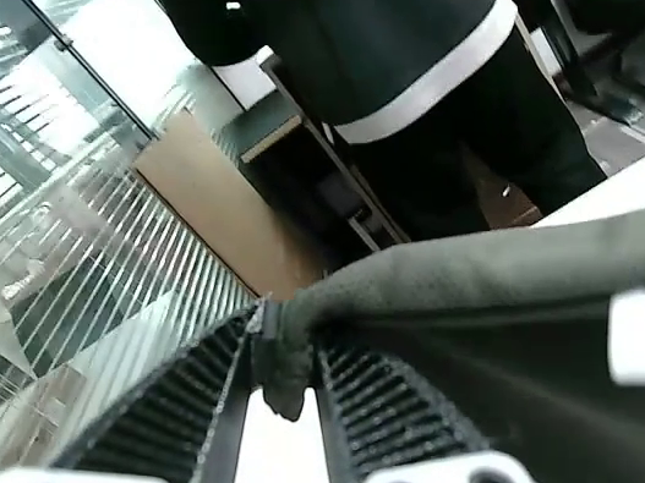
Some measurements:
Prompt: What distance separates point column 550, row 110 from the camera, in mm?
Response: Close to 982 millimeters.

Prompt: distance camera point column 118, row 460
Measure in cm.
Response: 8.2 centimeters from the camera.

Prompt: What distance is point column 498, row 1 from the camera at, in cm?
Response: It's about 85.5 centimeters away.

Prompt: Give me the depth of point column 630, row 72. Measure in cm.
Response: About 196.4 centimeters from the camera.

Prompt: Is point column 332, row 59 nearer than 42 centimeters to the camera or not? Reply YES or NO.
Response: NO.

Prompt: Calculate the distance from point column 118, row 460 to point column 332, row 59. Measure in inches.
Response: ~32.9 inches

